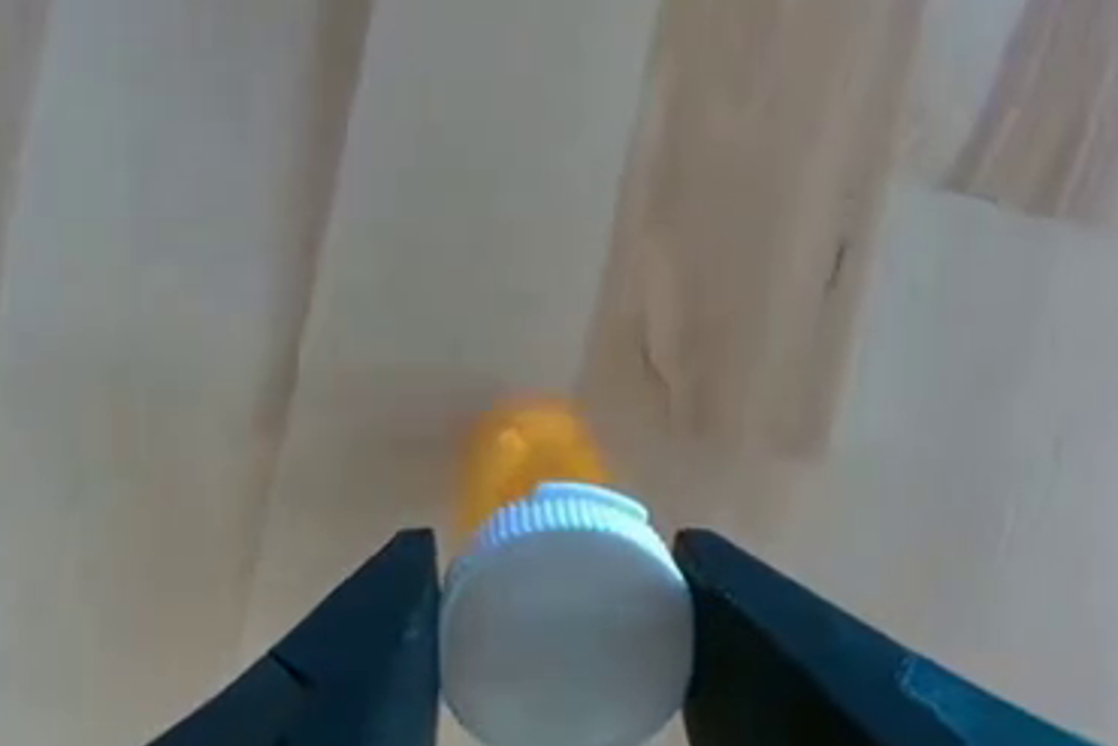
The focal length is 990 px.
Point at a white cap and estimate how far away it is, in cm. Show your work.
Position in the image: (569, 605)
Edge pixels: (442, 625), (693, 625)
Span in pixels = 693 - 442 = 251 px
Real span ≈ 2.3 cm
Distance from the camera = focal length × real span / span in pixels = 990 × 2.3 / 251 = 9.1 cm
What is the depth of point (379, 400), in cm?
14.9
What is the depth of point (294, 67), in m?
0.144
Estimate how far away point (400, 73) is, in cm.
14.6
